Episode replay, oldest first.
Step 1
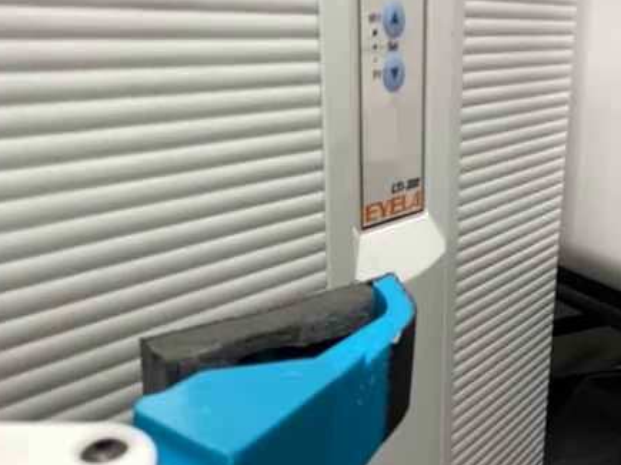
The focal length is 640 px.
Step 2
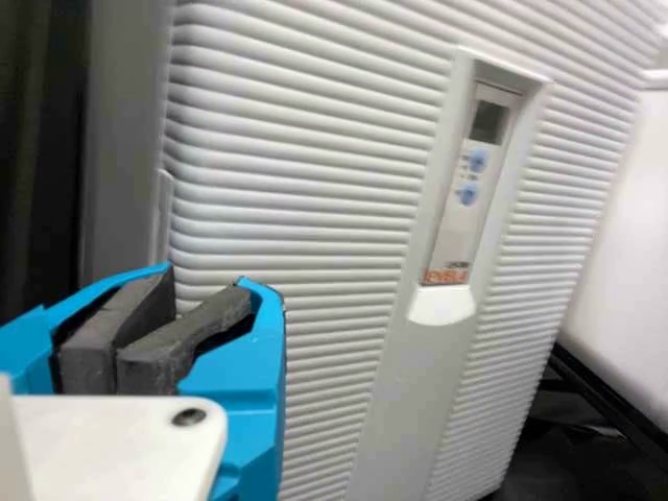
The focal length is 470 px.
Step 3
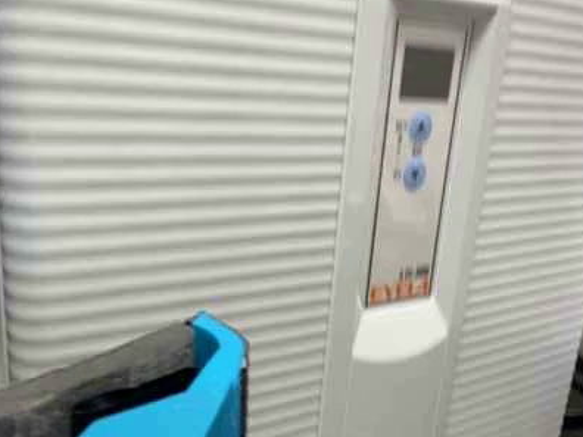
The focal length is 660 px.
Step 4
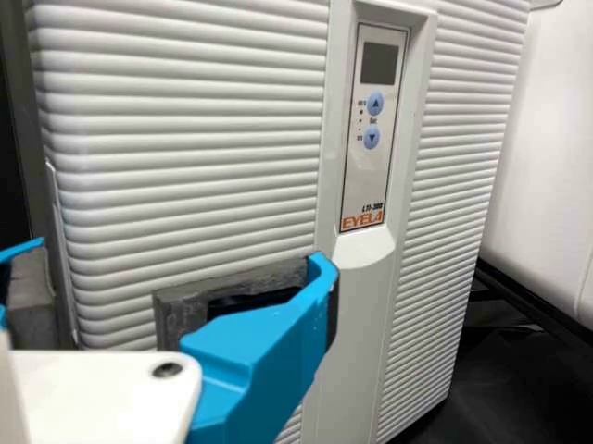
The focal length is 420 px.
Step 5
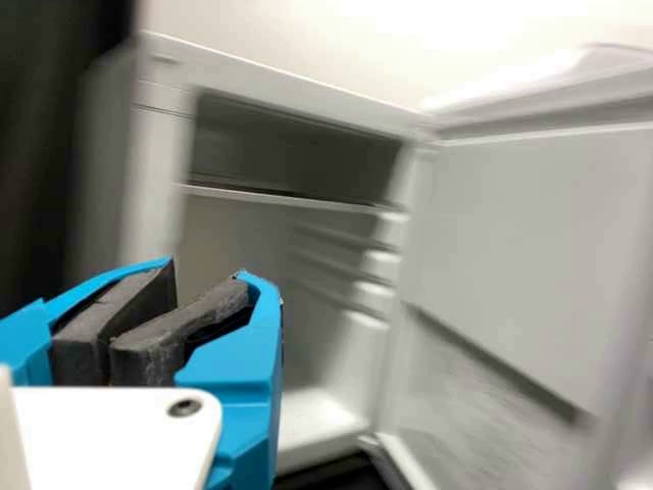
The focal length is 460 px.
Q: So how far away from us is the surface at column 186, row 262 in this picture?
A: 36.0 cm.
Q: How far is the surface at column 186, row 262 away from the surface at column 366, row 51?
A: 32.0 cm.
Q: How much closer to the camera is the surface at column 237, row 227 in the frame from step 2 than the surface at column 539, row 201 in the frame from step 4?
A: 14.6 cm.
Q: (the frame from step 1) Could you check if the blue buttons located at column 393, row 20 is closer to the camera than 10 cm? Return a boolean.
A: False
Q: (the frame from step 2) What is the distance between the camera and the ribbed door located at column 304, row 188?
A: 20.9 cm.
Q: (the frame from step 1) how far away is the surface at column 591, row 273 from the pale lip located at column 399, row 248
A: 20.0 cm.
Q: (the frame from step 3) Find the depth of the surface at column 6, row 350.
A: 20.8 cm.
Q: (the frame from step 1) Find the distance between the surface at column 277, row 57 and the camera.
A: 19.6 cm.
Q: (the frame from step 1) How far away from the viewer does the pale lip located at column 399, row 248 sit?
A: 25.2 cm.
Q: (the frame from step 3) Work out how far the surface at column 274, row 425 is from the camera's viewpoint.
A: 26.3 cm.
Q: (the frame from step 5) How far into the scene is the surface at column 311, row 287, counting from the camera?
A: 44.0 cm.
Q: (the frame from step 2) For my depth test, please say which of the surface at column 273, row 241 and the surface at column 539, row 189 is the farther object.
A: The surface at column 539, row 189.
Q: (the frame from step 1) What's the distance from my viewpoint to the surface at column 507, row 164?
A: 30.0 cm.
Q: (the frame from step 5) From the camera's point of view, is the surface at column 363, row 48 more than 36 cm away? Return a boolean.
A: True
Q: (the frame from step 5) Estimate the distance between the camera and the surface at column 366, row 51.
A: 51.8 cm.
